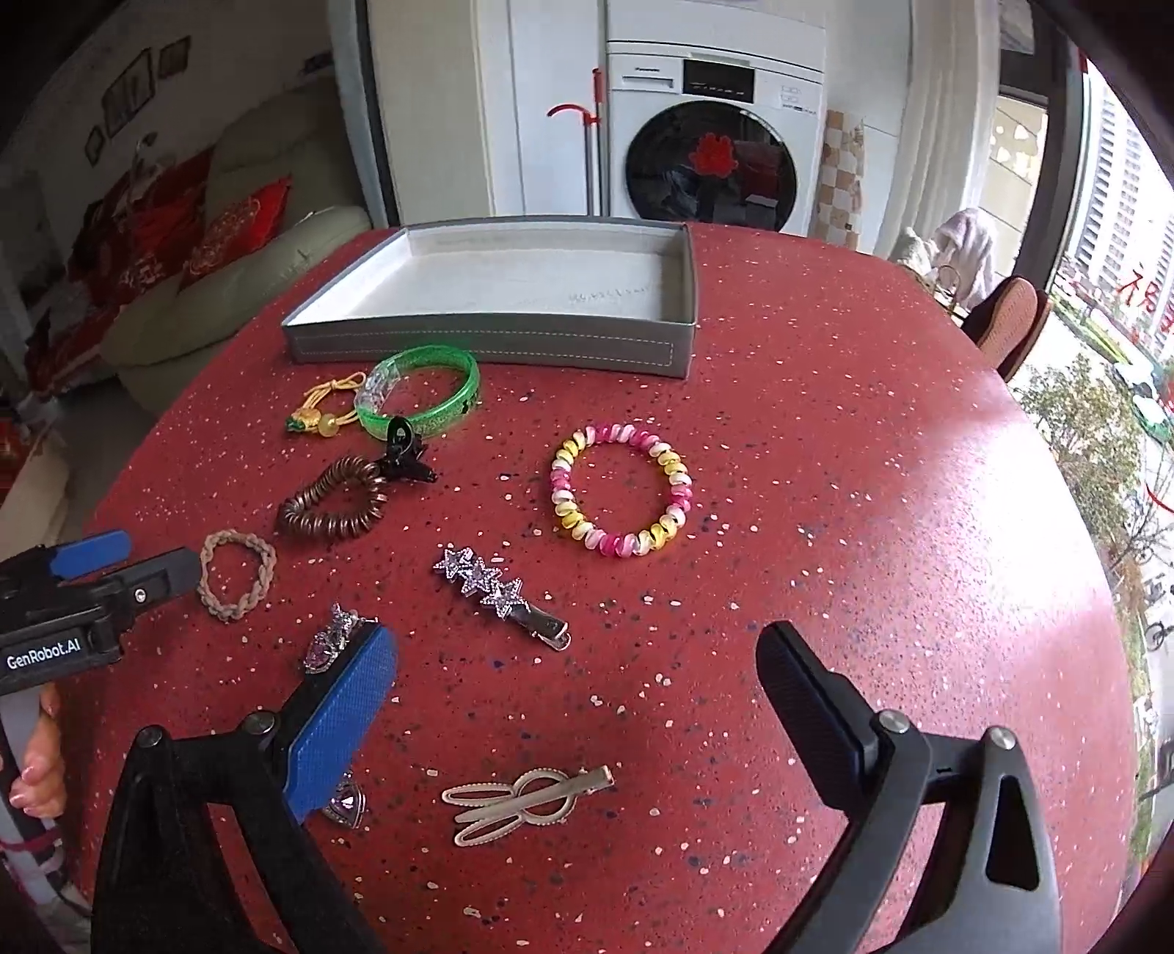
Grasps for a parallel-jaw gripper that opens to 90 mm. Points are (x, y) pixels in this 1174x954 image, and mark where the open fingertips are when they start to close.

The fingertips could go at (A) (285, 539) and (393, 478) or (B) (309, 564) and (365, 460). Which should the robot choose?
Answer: B

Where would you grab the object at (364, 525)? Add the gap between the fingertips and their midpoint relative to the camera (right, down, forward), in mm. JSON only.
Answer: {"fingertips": [[280, 500], [412, 517]], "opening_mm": 84, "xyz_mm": [-113, 3, 196]}

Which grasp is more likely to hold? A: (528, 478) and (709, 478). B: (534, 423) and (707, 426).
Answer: A

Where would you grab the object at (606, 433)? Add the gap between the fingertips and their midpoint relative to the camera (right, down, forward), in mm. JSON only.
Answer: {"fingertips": [[527, 481], [712, 492]], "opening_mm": 84, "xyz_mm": [20, -6, 200]}

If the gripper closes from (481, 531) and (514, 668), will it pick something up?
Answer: No

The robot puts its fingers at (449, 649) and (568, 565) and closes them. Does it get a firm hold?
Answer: Yes

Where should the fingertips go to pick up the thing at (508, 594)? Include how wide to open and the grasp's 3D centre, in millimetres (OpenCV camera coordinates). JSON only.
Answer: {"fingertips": [[467, 633], [533, 563]], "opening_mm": 38, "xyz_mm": [-28, 37, 168]}

